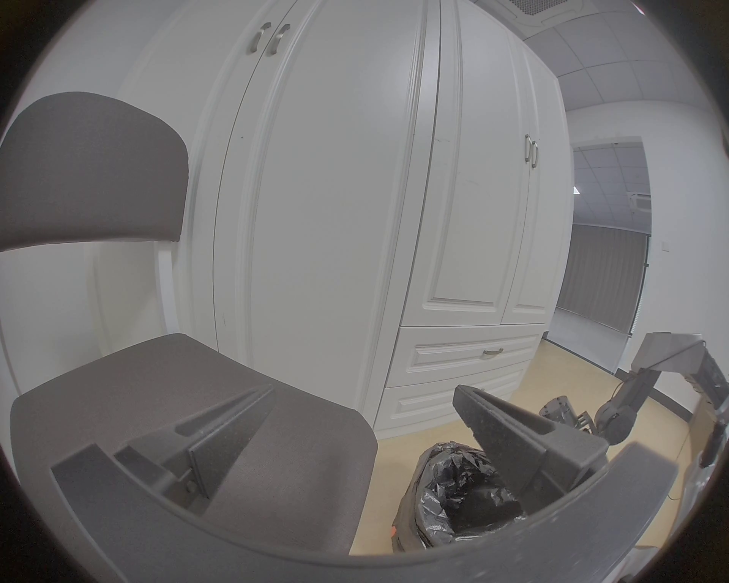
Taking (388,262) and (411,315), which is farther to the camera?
(411,315)

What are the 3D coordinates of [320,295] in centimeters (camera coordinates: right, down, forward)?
(-8.5, 0.7, 38.2)

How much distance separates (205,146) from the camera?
242 millimetres

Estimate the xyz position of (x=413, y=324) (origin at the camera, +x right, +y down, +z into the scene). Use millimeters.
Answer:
(121, 78, 464)

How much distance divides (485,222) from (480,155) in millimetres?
179

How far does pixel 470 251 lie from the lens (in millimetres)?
459

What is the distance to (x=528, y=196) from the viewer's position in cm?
47.6

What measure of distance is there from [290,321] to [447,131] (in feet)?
1.816

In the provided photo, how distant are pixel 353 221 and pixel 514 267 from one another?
1.738ft

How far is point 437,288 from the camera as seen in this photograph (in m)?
0.458

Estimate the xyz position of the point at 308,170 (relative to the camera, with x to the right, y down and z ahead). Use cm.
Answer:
(-9.9, -21.8, 31.2)

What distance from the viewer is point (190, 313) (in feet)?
1.032

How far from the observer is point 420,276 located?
0.434 metres

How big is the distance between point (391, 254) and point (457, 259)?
18.1 cm

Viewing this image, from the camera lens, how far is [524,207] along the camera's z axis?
48.1 centimetres

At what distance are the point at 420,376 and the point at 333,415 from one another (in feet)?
1.321

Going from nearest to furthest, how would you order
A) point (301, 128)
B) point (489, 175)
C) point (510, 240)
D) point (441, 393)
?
point (301, 128) < point (489, 175) < point (510, 240) < point (441, 393)

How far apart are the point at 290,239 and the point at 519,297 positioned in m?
0.727

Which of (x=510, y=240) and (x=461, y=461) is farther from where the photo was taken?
(x=510, y=240)

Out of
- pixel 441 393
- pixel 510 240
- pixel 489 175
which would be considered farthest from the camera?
pixel 441 393

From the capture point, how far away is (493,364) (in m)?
0.623

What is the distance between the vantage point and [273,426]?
0.515 feet
